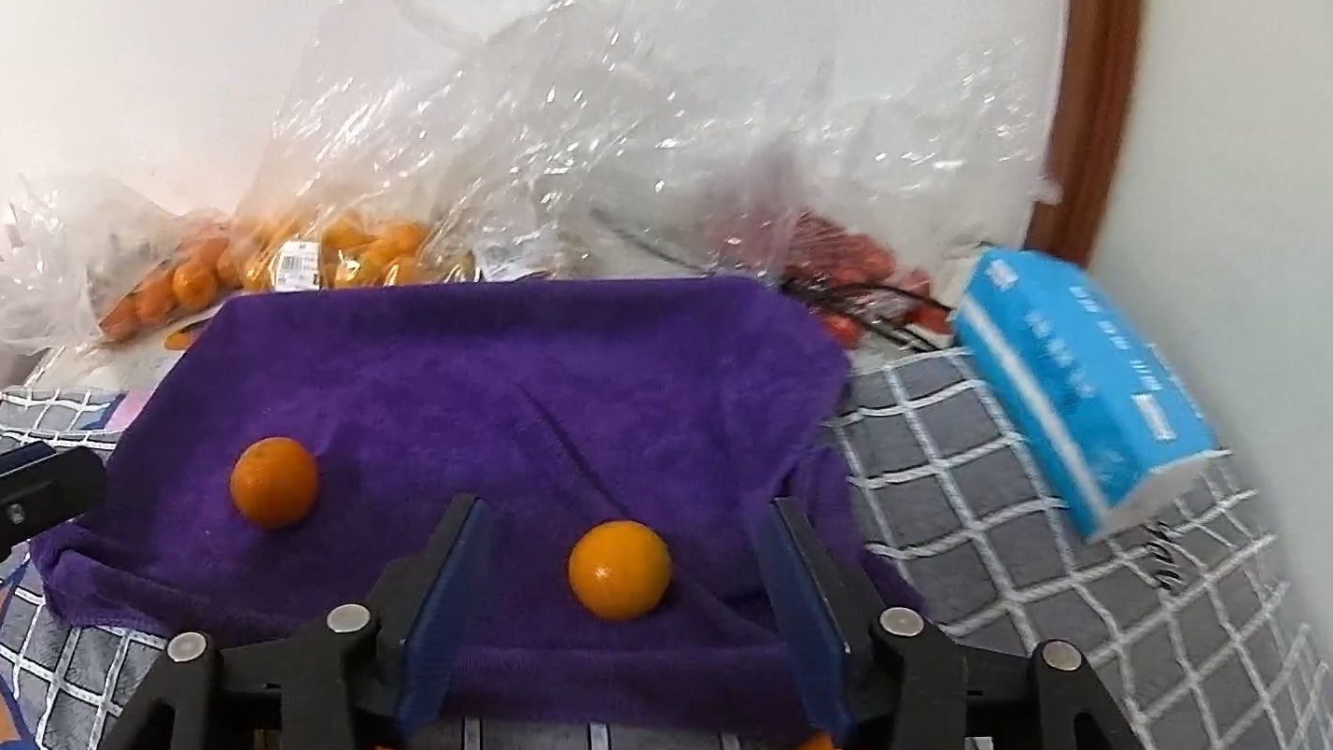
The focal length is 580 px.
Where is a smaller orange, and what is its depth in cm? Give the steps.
Pixel: (617, 572)
Endpoints: (583, 534), (657, 608)
Span in the image = √((657 − 583)² + (608 − 534)²) = 105 px
True span ≈ 3.5 cm
Distance = focal length × true span / span in the image = 580 × 3.5 / 105 = 19.3 cm
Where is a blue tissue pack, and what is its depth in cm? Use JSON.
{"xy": [1079, 378], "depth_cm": 19.7}
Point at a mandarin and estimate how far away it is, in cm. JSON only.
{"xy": [274, 482], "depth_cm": 20.2}
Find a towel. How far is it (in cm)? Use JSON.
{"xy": [502, 378], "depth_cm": 28.6}
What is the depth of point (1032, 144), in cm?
30.3
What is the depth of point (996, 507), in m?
0.205
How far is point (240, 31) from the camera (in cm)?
33.2
